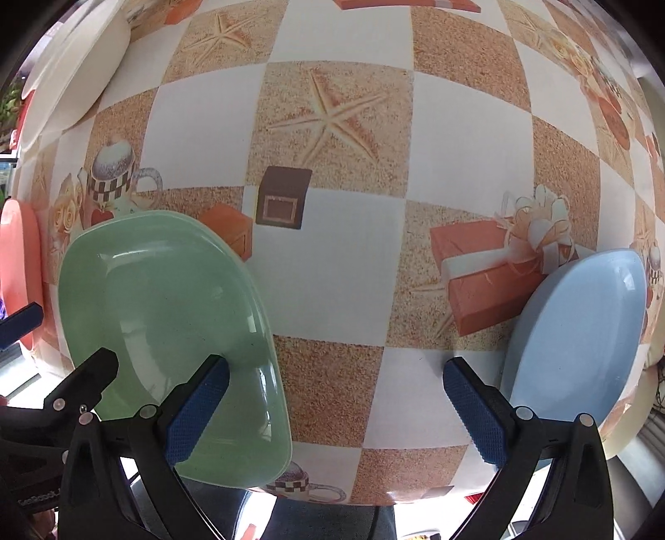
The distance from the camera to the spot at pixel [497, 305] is 10.6 cm.
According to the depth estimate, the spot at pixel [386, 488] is 13.1 cm from the camera.
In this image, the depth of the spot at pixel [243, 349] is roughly 11.2 cm.
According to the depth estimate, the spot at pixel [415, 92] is 8.8 cm from the camera.
